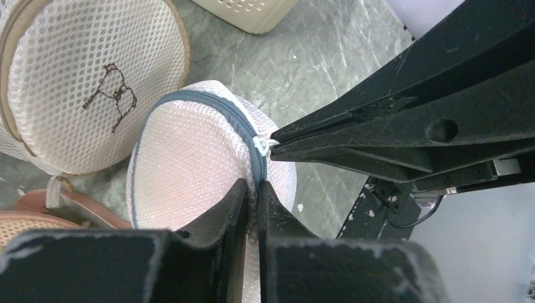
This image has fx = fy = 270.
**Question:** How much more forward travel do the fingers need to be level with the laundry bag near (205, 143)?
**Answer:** Projected onto the approach axis, the distance from the fingertips to the laundry bag near (205, 143) comes to 20 mm.

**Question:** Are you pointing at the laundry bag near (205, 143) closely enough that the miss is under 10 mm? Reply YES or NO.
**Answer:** NO

